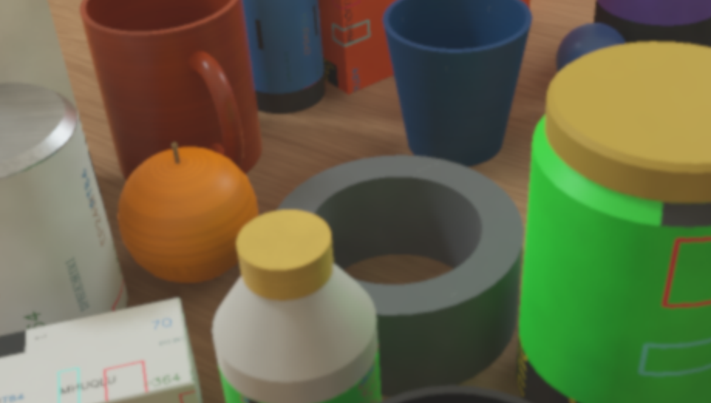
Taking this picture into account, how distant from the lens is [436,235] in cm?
45.8

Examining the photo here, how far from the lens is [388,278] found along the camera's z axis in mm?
459

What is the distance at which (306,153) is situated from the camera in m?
0.550

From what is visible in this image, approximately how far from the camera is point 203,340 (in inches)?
17.02

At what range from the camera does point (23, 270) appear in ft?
1.263

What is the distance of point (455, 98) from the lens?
495mm

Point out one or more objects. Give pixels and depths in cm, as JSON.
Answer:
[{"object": "bottle", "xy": [292, 358], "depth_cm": 29.9}]

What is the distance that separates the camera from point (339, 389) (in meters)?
0.308

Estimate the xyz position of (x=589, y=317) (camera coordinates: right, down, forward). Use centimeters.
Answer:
(8.1, 4.0, 32.5)

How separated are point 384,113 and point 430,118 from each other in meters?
0.075

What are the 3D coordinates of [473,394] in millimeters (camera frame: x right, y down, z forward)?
(36, 59, 289)

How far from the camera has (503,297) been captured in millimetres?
393
